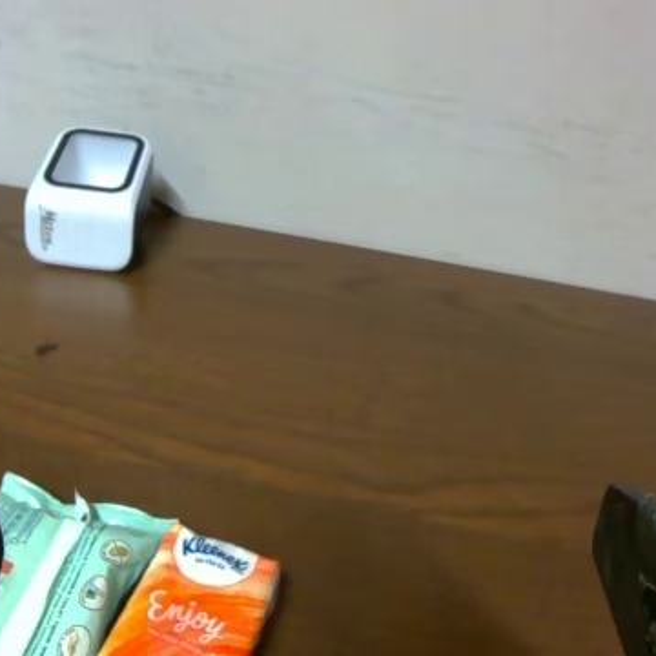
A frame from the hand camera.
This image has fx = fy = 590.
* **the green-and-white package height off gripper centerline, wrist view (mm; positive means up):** -106
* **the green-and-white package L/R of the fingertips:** left
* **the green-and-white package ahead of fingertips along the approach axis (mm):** 105
